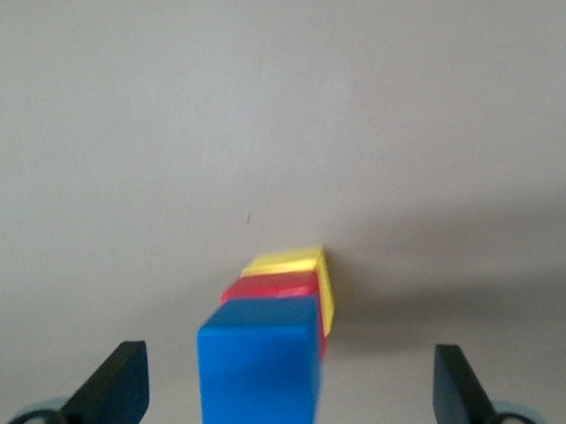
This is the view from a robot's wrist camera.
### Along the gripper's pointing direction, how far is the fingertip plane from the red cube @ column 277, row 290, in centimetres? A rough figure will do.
9 cm

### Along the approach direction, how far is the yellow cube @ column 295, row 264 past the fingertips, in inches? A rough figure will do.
6 in

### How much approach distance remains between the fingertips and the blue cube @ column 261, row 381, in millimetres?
37 mm

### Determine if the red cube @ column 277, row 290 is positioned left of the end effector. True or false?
true

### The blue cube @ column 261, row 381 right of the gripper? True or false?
false

